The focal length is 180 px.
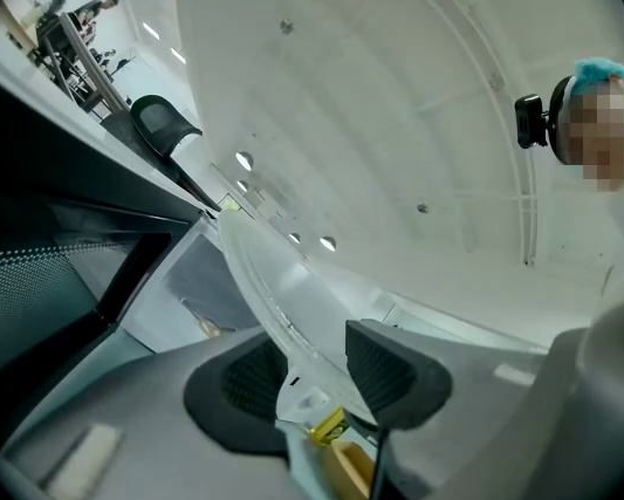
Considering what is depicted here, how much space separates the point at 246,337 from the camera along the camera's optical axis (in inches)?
3.32

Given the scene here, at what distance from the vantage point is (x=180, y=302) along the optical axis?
1.120ft

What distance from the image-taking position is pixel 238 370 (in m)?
0.065

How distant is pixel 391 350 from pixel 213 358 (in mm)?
76

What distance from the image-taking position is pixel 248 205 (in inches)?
217.93

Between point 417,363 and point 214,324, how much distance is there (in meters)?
0.438

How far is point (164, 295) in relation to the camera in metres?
0.308

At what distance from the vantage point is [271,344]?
3.53 inches

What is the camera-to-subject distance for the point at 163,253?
17.9 cm

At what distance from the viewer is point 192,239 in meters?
0.215

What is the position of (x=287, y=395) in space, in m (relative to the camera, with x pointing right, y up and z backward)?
(-0.051, -0.302, -0.312)

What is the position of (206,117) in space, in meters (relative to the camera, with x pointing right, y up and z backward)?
(-2.294, 2.801, -2.864)

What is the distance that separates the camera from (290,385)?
1.052ft

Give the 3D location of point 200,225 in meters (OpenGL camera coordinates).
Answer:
(-0.151, 0.031, -0.216)
